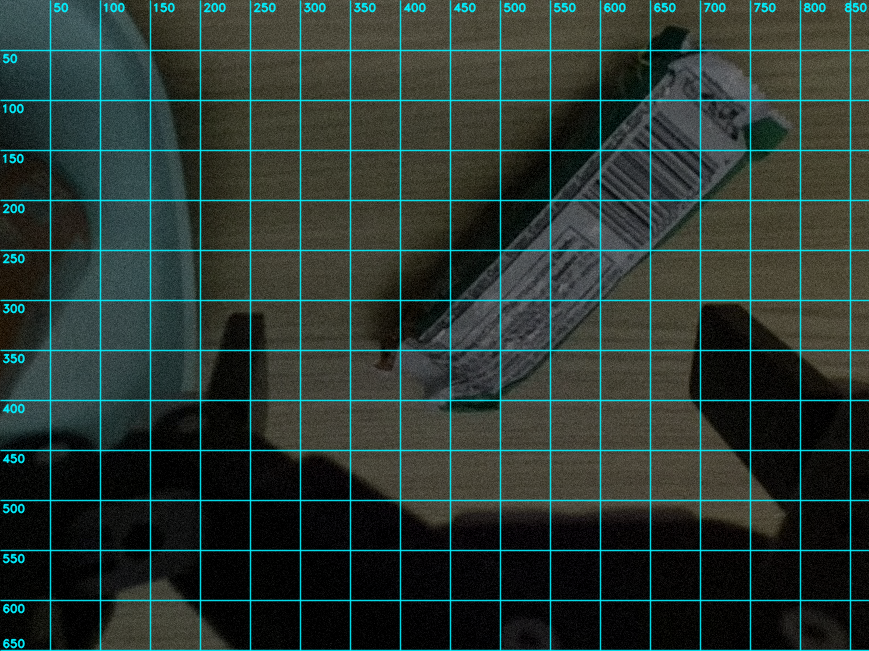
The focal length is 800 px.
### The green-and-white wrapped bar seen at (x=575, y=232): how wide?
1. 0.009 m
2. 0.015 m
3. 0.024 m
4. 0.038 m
4.

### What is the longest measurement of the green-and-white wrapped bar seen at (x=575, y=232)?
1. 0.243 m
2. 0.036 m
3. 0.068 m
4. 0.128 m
4.

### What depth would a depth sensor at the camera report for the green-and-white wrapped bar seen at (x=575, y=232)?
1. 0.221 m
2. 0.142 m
1.

